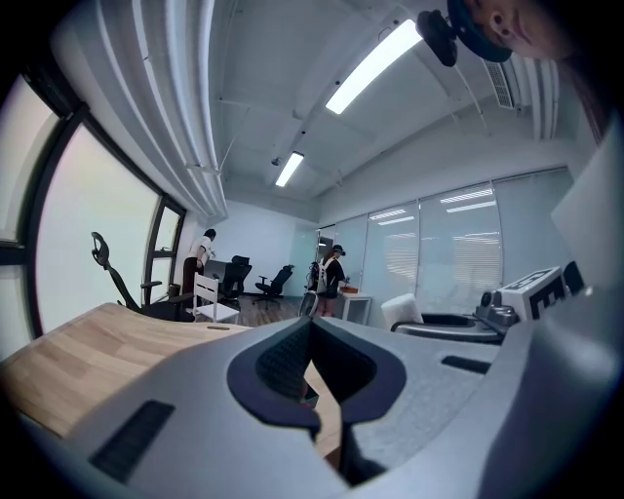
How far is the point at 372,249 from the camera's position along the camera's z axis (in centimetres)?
272.3

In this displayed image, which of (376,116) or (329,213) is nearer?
(376,116)

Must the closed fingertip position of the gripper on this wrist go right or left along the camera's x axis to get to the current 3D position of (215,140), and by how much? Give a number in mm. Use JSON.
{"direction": "left", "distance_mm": 1600}

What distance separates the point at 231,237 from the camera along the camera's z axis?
3.635 metres

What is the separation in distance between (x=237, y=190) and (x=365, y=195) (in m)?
3.370

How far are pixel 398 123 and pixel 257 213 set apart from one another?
3836 mm

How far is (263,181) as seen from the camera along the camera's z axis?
402.0 centimetres

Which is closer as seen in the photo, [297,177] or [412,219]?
[412,219]

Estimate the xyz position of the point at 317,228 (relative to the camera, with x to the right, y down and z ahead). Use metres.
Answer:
(0.231, -0.621, 4.852)

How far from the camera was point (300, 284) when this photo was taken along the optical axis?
176.65 inches

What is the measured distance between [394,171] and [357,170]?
1.213 m

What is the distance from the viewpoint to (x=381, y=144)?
90.49 inches

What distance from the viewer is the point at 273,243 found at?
4163 mm

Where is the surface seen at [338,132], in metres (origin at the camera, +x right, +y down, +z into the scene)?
(0.506, -2.055, 2.194)

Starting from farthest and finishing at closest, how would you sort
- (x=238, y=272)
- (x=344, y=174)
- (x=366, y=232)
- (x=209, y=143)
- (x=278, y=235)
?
1. (x=278, y=235)
2. (x=344, y=174)
3. (x=366, y=232)
4. (x=238, y=272)
5. (x=209, y=143)

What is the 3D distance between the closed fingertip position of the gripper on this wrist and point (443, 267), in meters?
2.286

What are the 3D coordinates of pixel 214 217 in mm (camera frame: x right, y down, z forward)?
(-2542, -774, 3429)

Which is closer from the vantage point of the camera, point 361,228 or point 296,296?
point 361,228

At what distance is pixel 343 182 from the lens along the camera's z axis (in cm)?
393.3

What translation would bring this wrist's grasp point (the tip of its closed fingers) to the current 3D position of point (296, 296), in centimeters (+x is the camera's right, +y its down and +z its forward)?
(-42.9, 149.7, 430.0)

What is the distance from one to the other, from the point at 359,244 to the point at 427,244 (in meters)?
1.447

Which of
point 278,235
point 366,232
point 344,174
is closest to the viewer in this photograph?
point 366,232

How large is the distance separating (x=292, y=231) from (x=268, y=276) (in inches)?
59.52

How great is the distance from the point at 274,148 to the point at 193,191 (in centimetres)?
175.0

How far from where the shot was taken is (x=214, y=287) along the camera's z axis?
130.3 centimetres

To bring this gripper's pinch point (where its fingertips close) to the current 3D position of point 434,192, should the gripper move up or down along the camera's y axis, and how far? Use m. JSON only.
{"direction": "up", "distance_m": 0.881}

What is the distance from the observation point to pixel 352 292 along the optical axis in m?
2.583
